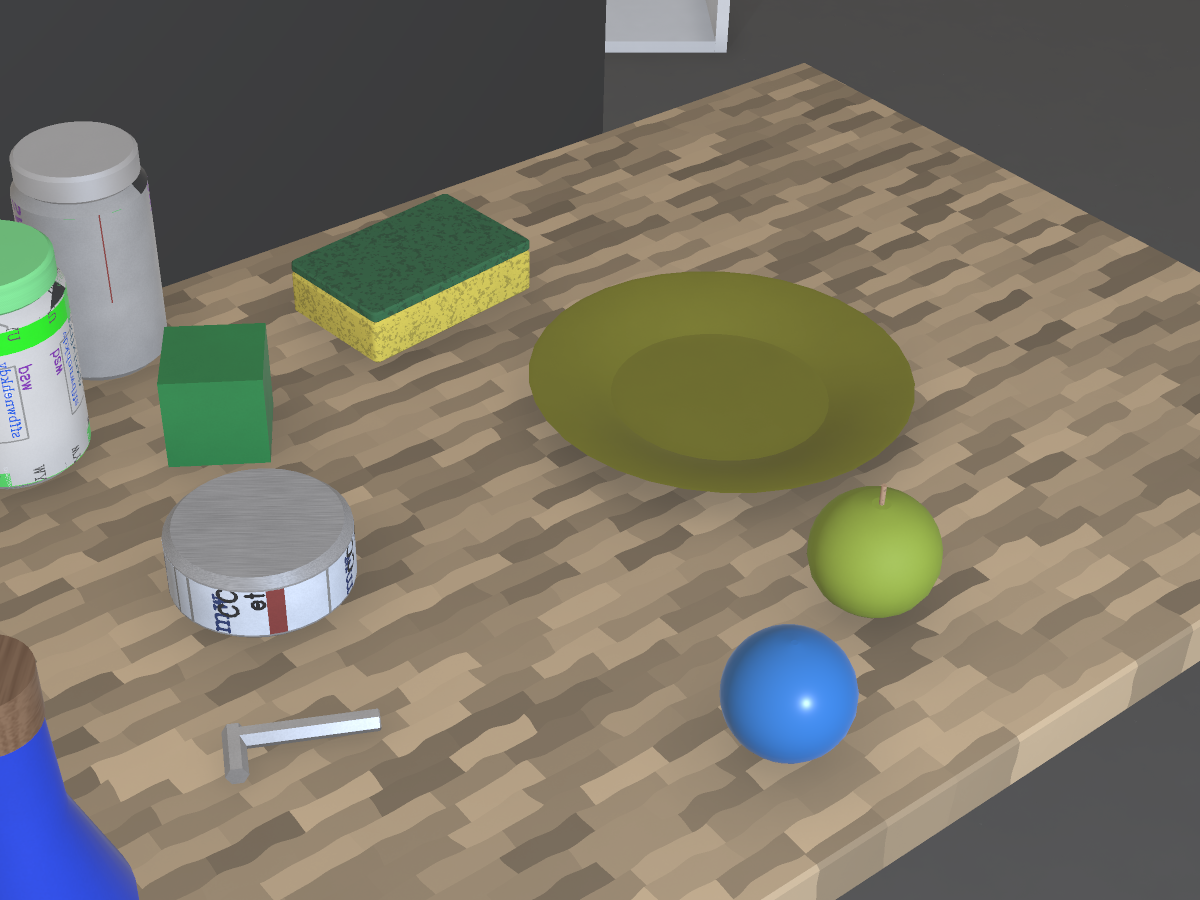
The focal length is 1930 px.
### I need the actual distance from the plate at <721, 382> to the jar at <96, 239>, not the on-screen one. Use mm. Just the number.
324

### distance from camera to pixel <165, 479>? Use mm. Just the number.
940

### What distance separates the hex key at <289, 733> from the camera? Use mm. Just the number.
797

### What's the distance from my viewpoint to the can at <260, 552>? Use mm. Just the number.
844

